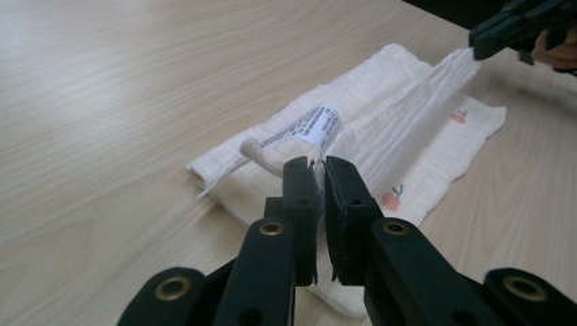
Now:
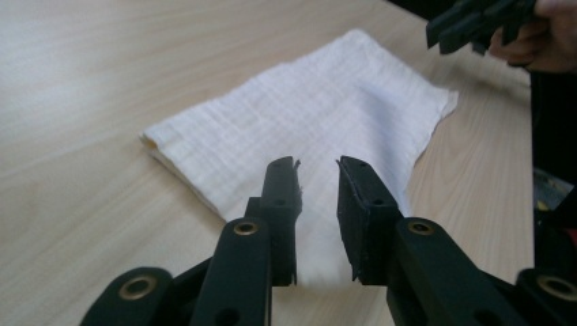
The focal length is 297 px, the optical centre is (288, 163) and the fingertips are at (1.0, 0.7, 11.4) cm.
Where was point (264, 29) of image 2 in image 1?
[301, 47]
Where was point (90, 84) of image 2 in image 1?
[137, 115]
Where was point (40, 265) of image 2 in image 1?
[97, 307]
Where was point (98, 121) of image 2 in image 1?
[146, 153]
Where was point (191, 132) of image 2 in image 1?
[234, 163]
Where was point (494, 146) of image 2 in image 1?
[552, 169]
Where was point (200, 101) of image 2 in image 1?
[242, 128]
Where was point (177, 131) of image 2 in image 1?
[221, 161]
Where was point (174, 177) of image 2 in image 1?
[221, 210]
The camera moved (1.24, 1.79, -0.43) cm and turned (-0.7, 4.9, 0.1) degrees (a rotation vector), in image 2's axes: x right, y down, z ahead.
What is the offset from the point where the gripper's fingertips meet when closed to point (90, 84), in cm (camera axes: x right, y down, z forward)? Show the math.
Match in image 1: (137, 115)
Lens distortion: small
With the camera's turn undone = (137, 115) rotated by (0.7, -4.9, -0.1) degrees = (103, 109)
Parallax in y = 109 − 84 = 25 px
Pixels from centre = 109 − 163 = -54 px
Depth = (focal length × move down − pixels from centre × move ahead) ÷ parallax = (297 × 1.79 − (-54) × (-0.43)) ÷ 25 = (531.63 − 23.22) ÷ 25 = 508.41 ÷ 25 = 20.3 cm
Right of the camera ≈ -13.7 cm
Down from the camera ≈ -5.5 cm
From the fingertips = (right, down, depth) − fingertips = (-13.7, -5.5, 20.3) − (1.0, 0.7, 11.4) = (-14.7, -6.2, 8.9) cm
If I closed now, would that point be between the fingertips? no
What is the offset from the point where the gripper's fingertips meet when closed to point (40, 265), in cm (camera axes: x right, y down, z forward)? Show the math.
Match in image 1: (97, 307)
Lens distortion: small
With the camera's turn undone = (97, 307) rotated by (0.7, -4.9, -0.1) degrees = (61, 312)
Parallax in y = 312 − 265 = 47 px
Pixels from centre = 312 − 163 = 149 px
Depth = (focal length × move down − pixels from centre × move ahead) ÷ parallax = (297 × 1.79 − 149 × (-0.43)) ÷ 47 = (531.63 − (-64.07)) ÷ 47 = 595.7 ÷ 47 = 12.7 cm
Right of the camera ≈ -10.8 cm
Down from the camera ≈ 4.4 cm
From the fingertips = (right, down, depth) − fingertips = (-10.8, 4.4, 12.7) − (1.0, 0.7, 11.4) = (-11.8, 3.7, 1.3) cm
If I closed now, would that point be between the fingertips? no
